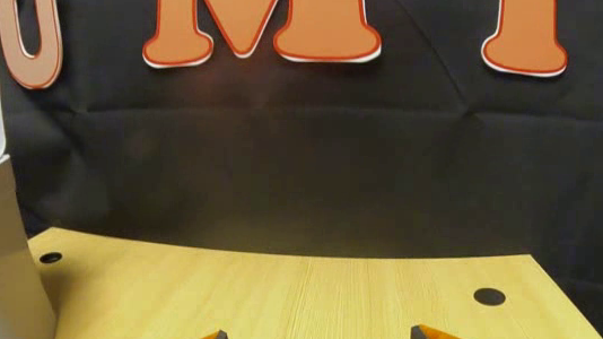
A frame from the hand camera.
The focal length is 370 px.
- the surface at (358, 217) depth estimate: 59 centimetres
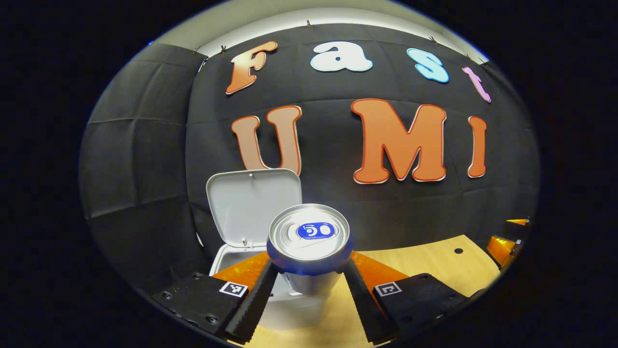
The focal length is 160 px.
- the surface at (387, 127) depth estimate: 46 centimetres
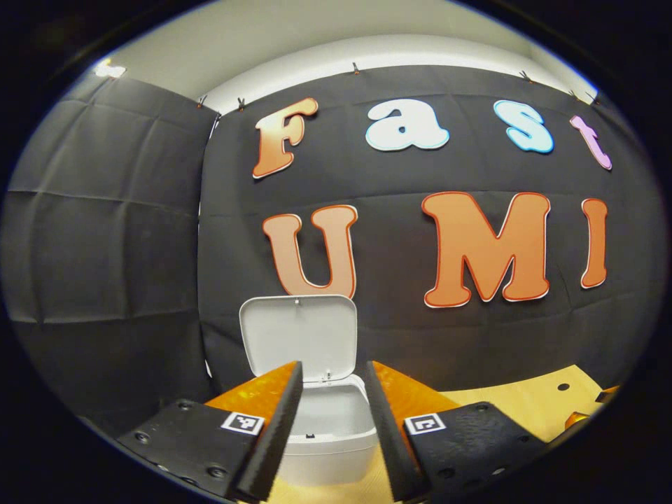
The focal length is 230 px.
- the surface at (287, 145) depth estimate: 75 centimetres
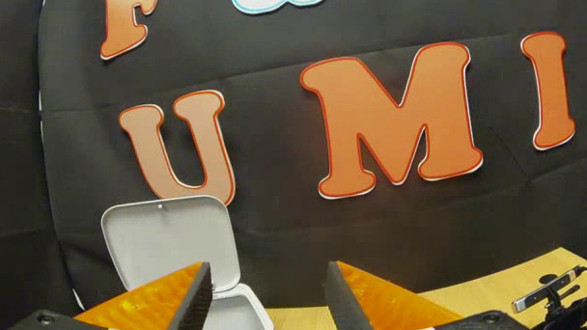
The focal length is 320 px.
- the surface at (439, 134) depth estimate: 63 centimetres
